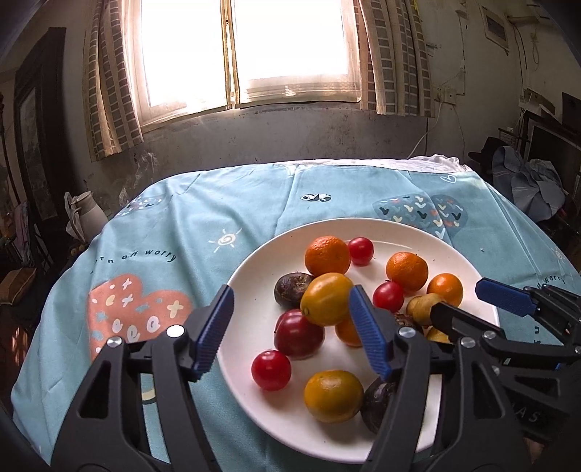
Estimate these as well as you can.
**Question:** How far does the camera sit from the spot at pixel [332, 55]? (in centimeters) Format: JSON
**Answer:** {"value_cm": 74.0}

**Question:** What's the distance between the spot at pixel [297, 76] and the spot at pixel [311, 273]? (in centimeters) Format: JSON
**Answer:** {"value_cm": 90.2}

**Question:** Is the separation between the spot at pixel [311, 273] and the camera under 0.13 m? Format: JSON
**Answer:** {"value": false}

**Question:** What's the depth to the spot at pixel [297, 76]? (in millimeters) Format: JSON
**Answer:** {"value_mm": 790}

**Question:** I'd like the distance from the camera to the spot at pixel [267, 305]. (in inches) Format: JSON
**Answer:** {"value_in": 8.0}

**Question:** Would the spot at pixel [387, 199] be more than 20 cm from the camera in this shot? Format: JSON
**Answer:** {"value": true}

